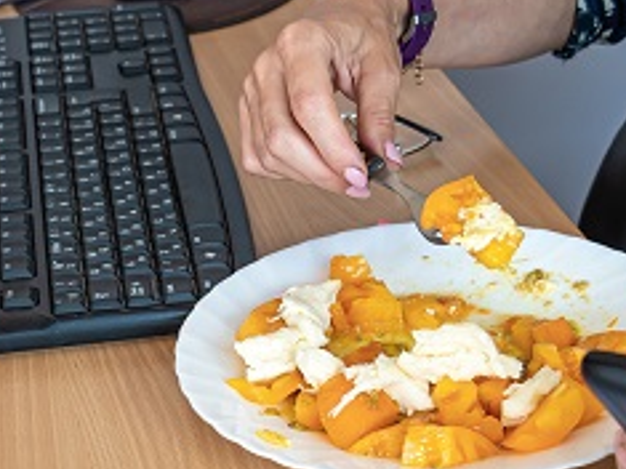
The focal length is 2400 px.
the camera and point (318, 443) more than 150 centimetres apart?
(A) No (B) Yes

(A) No

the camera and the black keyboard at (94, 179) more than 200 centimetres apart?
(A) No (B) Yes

(A) No

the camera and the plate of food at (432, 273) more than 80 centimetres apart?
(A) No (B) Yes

(B) Yes

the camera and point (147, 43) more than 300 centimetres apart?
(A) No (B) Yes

(A) No

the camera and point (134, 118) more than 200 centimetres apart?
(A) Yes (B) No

(B) No

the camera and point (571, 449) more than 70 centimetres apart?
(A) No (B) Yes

(B) Yes

